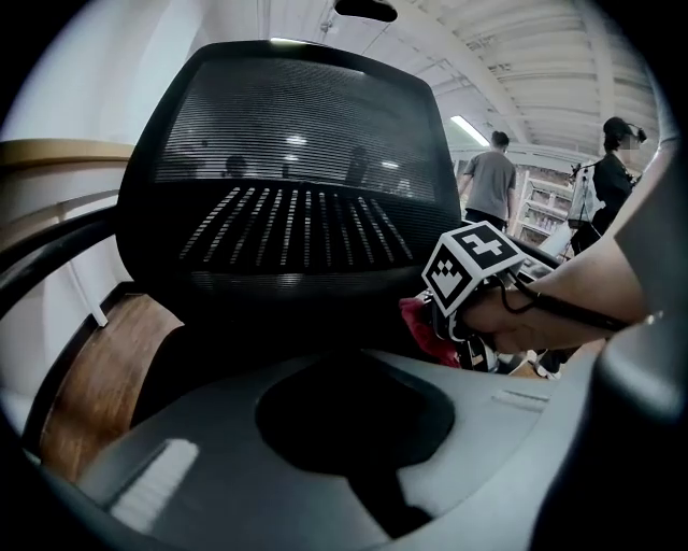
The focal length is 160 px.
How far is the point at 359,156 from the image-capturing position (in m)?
0.198

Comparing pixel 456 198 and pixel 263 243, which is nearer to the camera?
pixel 263 243

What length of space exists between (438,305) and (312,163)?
0.771 ft

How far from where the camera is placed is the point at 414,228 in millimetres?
235

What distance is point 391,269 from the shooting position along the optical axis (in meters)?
0.265

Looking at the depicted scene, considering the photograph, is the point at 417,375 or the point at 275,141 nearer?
the point at 417,375

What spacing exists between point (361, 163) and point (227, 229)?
0.195 m

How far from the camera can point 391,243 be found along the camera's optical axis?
239mm

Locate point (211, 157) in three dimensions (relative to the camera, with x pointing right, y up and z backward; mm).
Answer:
(-158, 133, -136)

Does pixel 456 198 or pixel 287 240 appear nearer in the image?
pixel 287 240

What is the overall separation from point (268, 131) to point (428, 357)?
402 mm

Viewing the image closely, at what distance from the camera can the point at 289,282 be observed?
0.775 ft

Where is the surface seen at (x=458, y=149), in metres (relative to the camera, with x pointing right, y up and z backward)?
(2.922, 3.133, -3.097)

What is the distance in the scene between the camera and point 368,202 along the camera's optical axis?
21.6 cm

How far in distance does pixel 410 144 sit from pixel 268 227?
0.250 m

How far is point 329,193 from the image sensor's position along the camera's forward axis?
0.665 feet

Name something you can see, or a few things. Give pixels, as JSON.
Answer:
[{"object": "black mesh backrest", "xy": [289, 161]}]

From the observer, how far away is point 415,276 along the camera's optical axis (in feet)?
0.949
